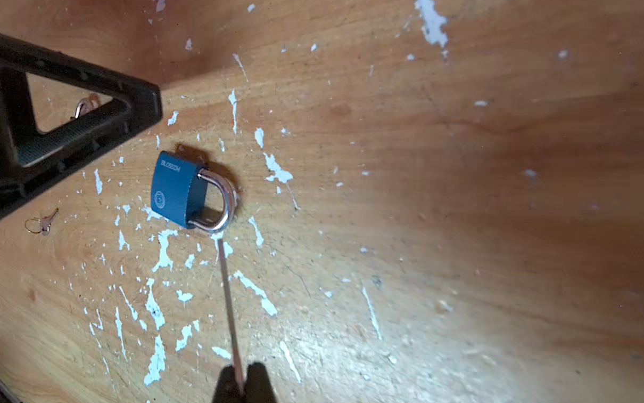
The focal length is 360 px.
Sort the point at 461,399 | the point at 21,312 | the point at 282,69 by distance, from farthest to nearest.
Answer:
the point at 21,312
the point at 282,69
the point at 461,399

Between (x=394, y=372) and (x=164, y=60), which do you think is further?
(x=164, y=60)

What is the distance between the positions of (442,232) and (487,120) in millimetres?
41

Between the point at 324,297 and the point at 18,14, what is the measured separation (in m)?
0.442

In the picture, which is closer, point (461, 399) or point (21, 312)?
point (461, 399)

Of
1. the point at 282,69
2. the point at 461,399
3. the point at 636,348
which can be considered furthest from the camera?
the point at 282,69

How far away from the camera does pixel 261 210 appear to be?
188 mm

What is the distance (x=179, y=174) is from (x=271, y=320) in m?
0.091

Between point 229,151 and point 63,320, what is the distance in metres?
0.249

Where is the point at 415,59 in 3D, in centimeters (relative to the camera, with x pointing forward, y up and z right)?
(15.1, 5.3, 3.6)

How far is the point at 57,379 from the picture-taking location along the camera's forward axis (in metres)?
0.304

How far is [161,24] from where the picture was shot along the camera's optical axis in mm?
219

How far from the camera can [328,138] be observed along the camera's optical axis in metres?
0.170

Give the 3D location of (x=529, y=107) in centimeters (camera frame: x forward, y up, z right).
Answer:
(13.7, 3.0, 6.7)

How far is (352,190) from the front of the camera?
16.6 centimetres

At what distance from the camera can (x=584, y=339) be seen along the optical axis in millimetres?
135

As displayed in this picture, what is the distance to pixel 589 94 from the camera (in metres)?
0.131

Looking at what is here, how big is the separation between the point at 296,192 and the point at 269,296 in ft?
0.177

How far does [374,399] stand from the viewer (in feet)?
0.544

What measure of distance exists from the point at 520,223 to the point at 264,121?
0.116 m

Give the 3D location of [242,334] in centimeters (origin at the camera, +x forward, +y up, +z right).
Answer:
(19.7, -6.8, -4.5)

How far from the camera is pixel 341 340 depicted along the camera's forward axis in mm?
171

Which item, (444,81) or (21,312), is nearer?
(444,81)
